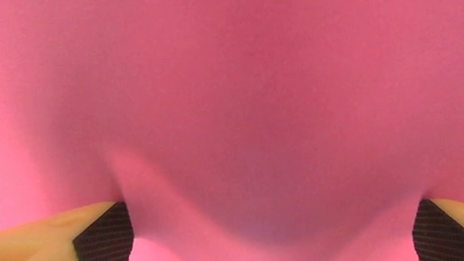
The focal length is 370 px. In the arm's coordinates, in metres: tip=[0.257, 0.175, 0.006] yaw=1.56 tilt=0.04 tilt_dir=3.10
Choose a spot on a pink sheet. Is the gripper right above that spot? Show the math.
Pink sheet: pixel (267, 51)
Where the gripper would land: (272, 217)
Error right in the image ≈ 0.000 m
Error up in the image ≈ 0.046 m
Image right, in the arm's axes = (cos(yaw), sin(yaw)) = (cos(1.56), sin(1.56)) = (0.011, 1.000)
Image up, in the arm's axes = (-sin(yaw), cos(yaw)) = (-1.000, 0.011)
Move = error right × image right + error up × image up = 0.000 × (0.011, 1.000) + 0.046 × (-1.000, 0.011) = (-0.046, 0.001) m
New position = tip + move = (0.257, 0.175) + (-0.046, 0.001) = (0.211, 0.176) m
Distance to move = √((-0.046)² + 0.001²) = 0.046 m
Lined up (within 0.02 m)? 0.046 ≥ 0.02, so no
